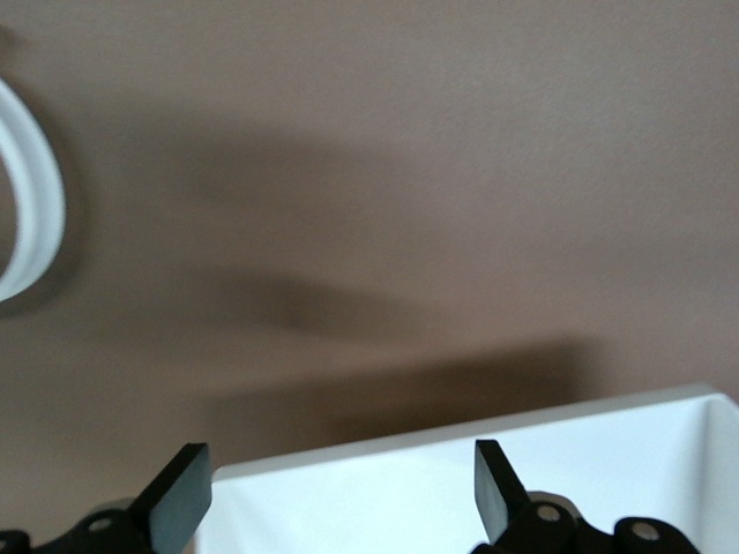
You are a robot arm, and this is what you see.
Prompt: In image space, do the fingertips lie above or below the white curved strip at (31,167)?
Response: The fingertips appear below the white curved strip at (31,167) in the photo.

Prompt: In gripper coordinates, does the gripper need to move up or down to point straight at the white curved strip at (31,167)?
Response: It's up in the gripper's frame.

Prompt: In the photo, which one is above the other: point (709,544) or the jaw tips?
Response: In the photo, the jaw tips are above point (709,544).

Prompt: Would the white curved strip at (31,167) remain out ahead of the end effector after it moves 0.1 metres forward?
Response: no

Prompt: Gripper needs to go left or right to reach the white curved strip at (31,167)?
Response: My answer: left.

